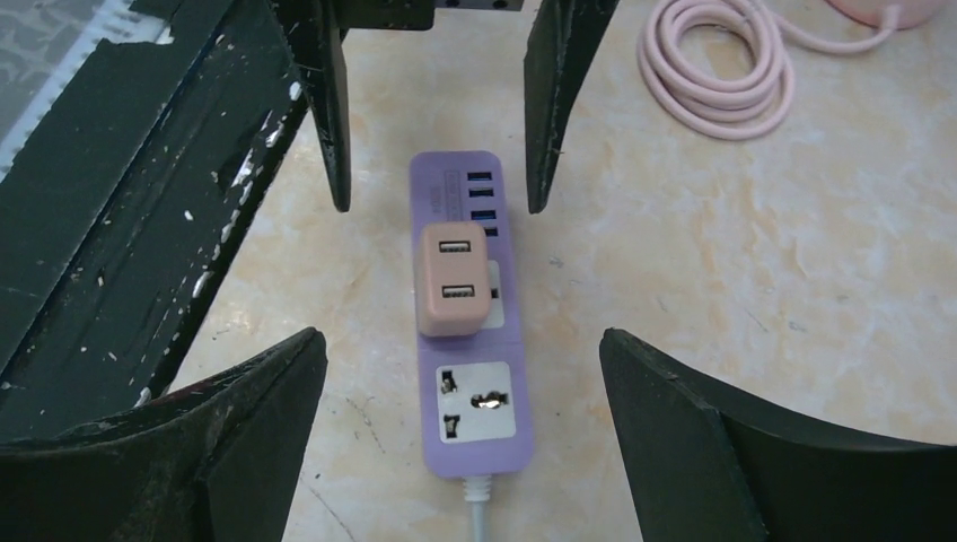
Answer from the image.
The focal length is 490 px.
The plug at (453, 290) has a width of 3 centimetres.
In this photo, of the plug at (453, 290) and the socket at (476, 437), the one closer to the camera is the plug.
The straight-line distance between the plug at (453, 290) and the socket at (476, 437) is 7 centimetres.
